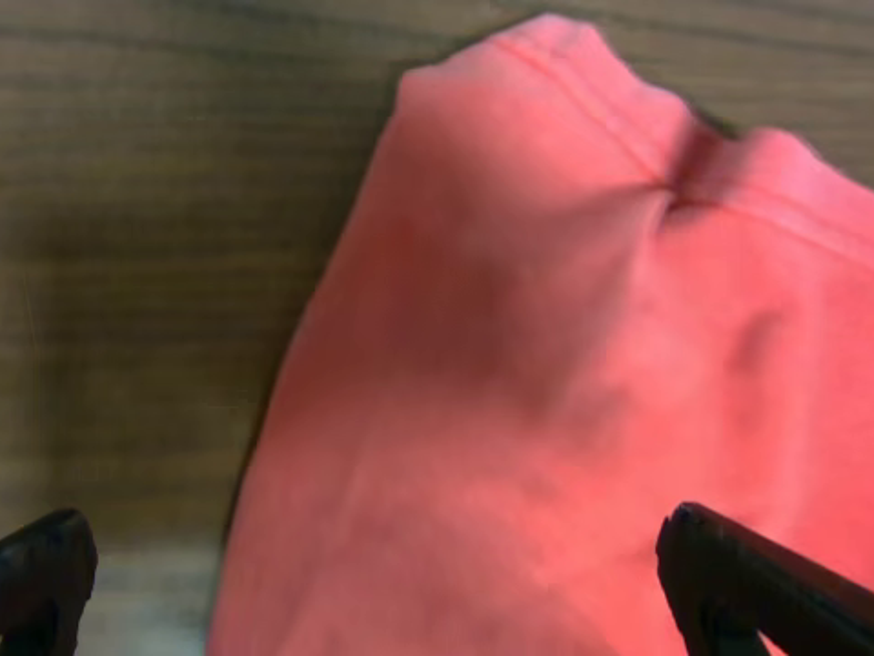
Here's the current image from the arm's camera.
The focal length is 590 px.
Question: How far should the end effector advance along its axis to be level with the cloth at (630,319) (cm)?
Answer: 7.8 centimetres

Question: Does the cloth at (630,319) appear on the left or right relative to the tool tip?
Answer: Right

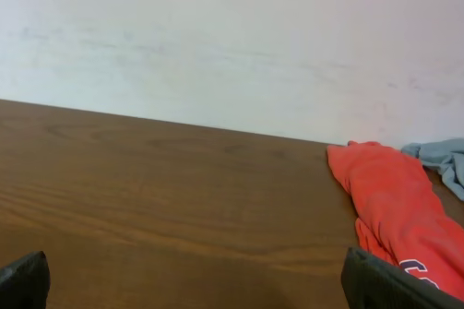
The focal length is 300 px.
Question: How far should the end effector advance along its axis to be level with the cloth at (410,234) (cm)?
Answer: 20.0 centimetres

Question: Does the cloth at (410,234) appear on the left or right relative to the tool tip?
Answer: Right

